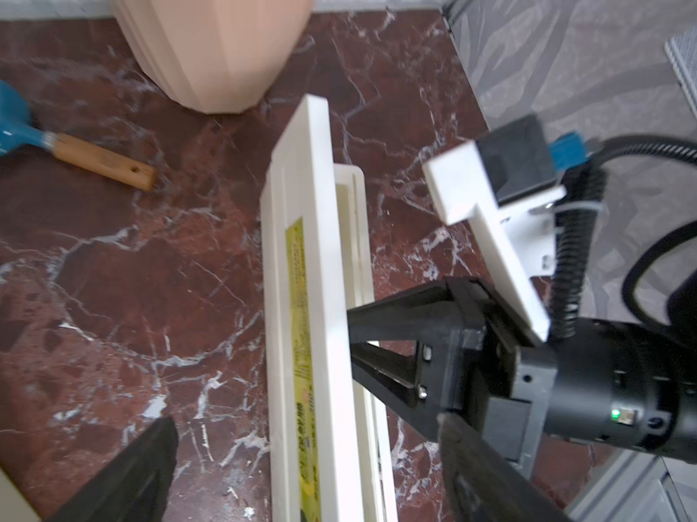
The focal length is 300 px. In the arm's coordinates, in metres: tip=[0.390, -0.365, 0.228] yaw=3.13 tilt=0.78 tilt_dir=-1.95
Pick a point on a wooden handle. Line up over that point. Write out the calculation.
Wooden handle: pixel (72, 150)
Spot straight below the gripper: (232, 373)
Offset right in the image ≈ -0.149 m
Offset up in the image ≈ 0.180 m
Image right, in the arm's axes = (cos(yaw), sin(yaw)) = (cos(3.13), sin(3.13)) = (-1.000, 0.012)
Image up, in the arm's axes = (-sin(yaw), cos(yaw)) = (-0.012, -1.000)
Move = offset right × image right + offset up × image up = -0.149 × (-1.000, 0.012) + 0.180 × (-0.012, -1.000) = (0.147, -0.182) m
Target = tip + move = (0.390, -0.365) + (0.147, -0.182) = (0.537, -0.547) m
Length of the move = √(0.147² + (-0.182)²) = 0.234 m
Lined up already (within 0.02 m)? 0.234 ≥ 0.02, so no
